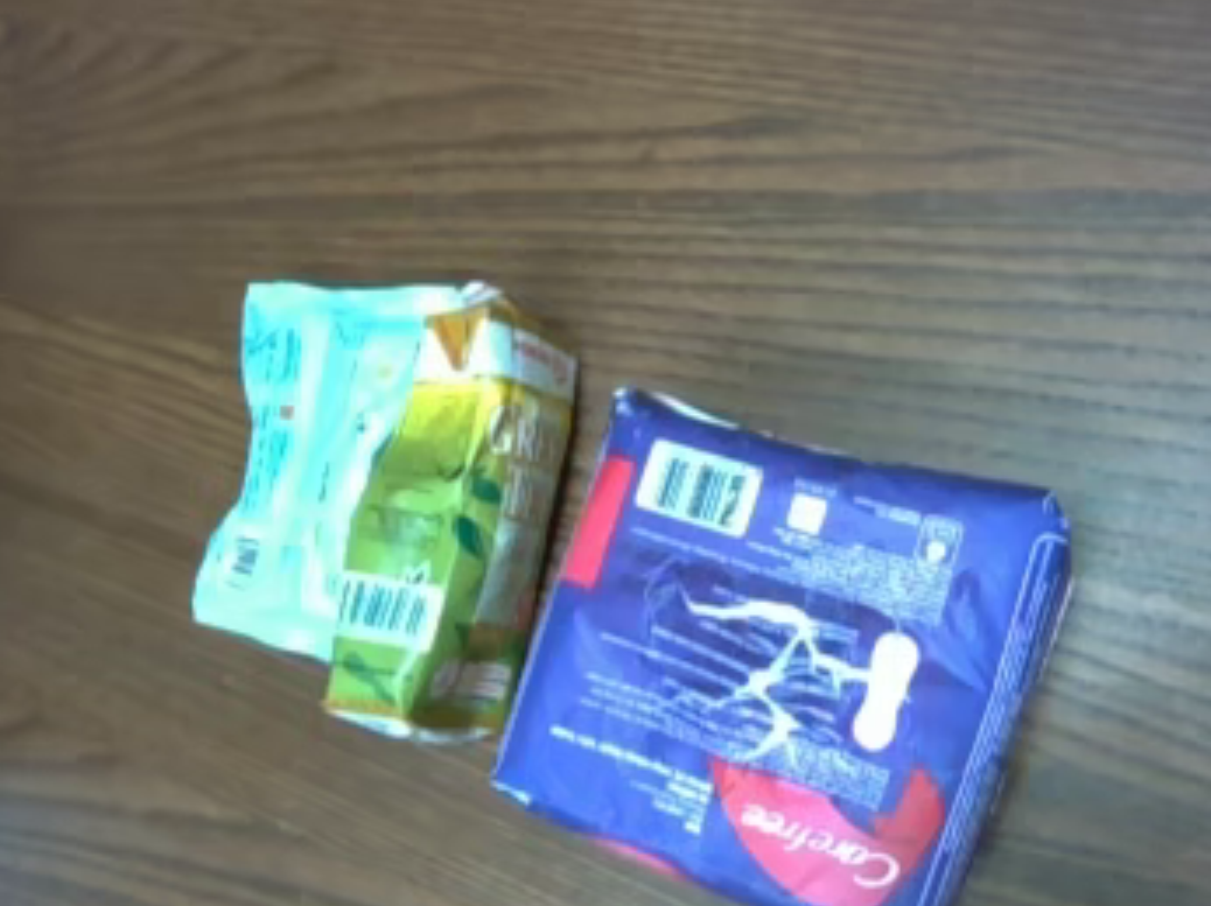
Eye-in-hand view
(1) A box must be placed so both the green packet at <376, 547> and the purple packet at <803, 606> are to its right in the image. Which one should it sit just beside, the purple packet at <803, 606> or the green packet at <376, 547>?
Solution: the green packet
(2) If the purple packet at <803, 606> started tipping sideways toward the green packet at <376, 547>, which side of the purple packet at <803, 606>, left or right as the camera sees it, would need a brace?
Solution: left
